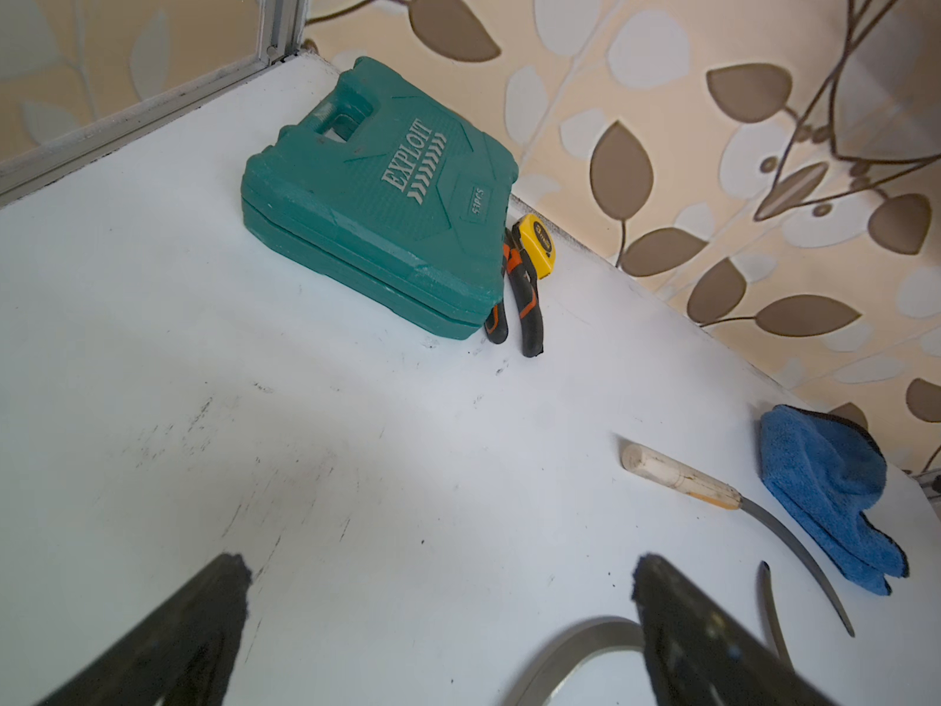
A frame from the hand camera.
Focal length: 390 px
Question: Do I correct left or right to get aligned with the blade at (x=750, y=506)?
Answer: Right

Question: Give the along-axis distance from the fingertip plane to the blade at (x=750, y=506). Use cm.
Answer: 22.7 centimeters

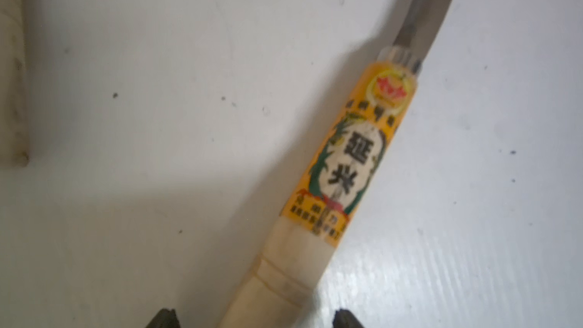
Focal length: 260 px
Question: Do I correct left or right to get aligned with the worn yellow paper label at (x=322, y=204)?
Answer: Right

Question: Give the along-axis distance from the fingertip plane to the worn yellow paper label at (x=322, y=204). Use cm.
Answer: 1.4 centimeters

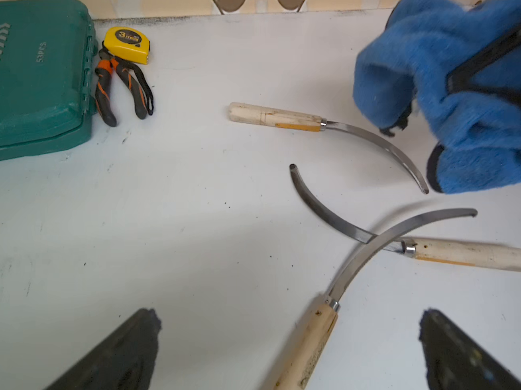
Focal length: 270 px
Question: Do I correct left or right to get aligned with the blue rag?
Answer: Right

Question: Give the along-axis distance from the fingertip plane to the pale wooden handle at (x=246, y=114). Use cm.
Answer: 29.9 centimeters

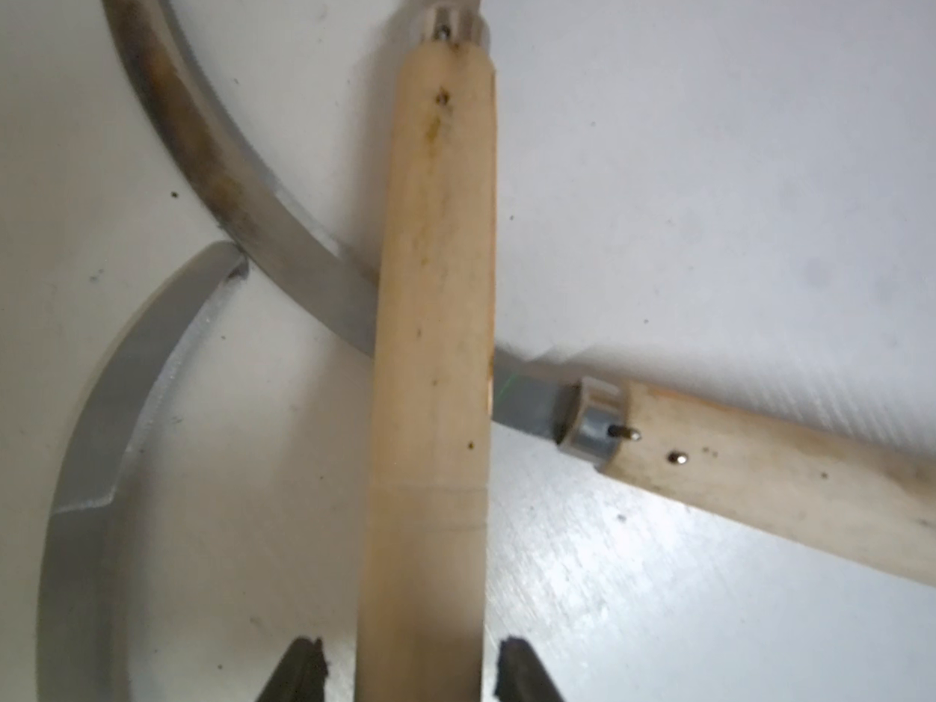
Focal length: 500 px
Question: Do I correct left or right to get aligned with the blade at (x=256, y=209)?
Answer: Left

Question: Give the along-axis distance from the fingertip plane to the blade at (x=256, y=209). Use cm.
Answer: 5.4 centimeters

